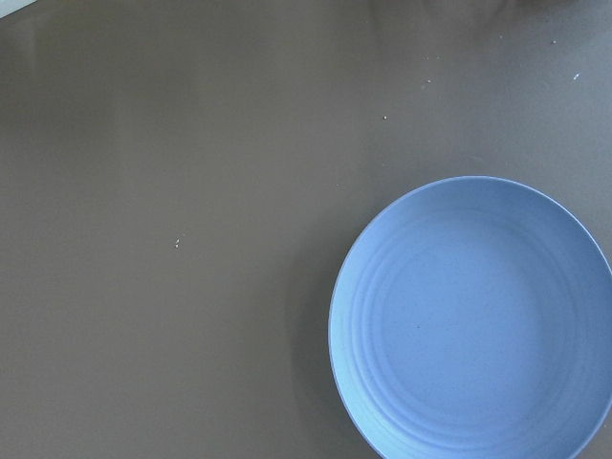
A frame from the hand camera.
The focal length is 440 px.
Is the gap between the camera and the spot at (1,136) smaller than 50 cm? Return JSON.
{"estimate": true}
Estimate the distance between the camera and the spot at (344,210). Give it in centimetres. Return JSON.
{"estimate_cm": 34.3}
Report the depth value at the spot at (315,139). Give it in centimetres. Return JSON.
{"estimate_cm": 34.6}
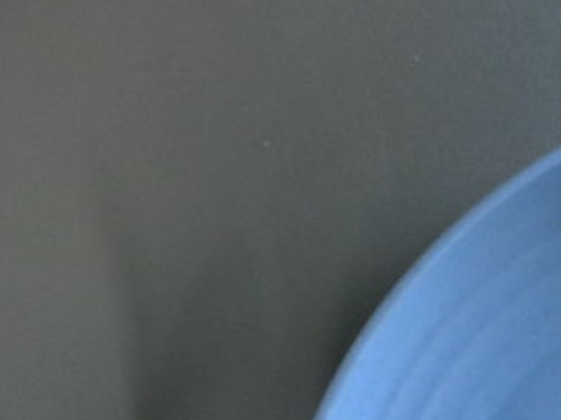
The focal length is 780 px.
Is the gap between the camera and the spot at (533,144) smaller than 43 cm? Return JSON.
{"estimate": true}
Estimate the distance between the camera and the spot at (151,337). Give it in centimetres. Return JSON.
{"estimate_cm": 17.8}
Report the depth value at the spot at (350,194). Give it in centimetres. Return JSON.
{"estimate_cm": 18.5}
